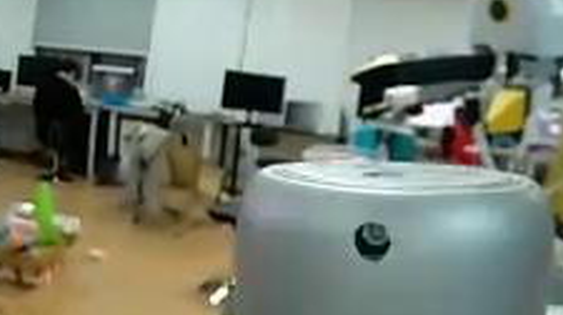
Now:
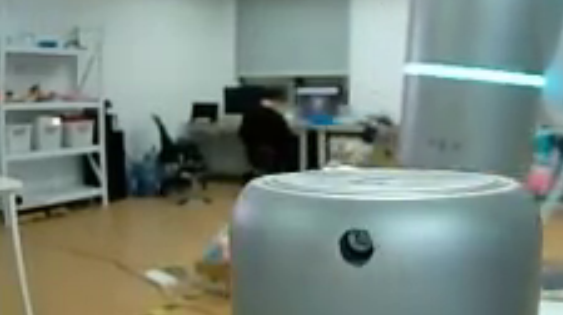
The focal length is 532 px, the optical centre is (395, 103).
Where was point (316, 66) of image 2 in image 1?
[114, 43]
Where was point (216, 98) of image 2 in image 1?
[10, 66]
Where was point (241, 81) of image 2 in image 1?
[37, 50]
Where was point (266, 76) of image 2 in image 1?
[63, 48]
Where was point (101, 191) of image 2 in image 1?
out of view
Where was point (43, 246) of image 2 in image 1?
out of view
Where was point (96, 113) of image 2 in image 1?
out of view
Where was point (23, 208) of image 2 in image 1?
out of view
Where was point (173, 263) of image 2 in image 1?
out of view
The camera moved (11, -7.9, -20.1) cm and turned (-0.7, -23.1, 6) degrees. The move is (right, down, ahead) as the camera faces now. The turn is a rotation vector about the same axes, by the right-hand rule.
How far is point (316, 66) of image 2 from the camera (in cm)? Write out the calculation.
Match in image 1: (114, 43)
Lens distortion: too large to triangulate
Estimated depth ≈ 552.7 cm
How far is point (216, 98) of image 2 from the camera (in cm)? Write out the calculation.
Match in image 1: (10, 66)
Lens distortion: too large to triangulate
Estimated depth ≈ 584.0 cm
